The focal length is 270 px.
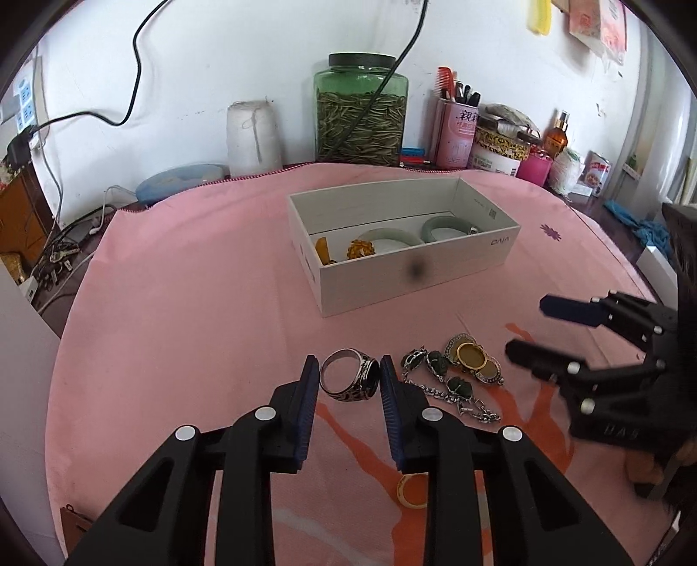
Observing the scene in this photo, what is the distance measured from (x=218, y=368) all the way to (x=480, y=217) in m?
0.267

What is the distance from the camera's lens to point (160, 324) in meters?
0.170

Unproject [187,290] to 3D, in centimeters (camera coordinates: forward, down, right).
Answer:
(19.4, -0.5, -13.5)

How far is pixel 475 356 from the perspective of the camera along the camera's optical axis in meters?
0.158

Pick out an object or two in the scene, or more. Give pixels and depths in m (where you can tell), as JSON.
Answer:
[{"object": "dark-stone chain bracelet", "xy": [444, 383]}, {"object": "pink tablecloth", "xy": [196, 305], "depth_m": 0.184}, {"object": "silver signet ring", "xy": [346, 380]}, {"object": "gold ring", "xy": [469, 354]}, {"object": "white box", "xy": [410, 266], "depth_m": 0.176}]

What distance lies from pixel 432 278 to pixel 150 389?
0.221 m

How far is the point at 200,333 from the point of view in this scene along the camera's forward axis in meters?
0.168

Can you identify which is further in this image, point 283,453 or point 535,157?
point 535,157

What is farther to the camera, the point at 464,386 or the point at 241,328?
the point at 241,328

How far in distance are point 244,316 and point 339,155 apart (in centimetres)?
24.5

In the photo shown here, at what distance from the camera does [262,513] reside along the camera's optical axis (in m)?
0.041

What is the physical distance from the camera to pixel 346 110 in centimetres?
26.6

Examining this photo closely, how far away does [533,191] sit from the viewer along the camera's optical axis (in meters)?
0.344

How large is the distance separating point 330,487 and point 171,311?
171mm

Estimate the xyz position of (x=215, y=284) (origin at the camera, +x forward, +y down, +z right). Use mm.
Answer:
(199, -10, -109)

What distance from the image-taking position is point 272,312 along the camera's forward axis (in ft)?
0.602

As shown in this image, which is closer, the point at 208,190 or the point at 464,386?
the point at 464,386

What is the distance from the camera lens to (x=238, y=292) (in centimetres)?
19.4
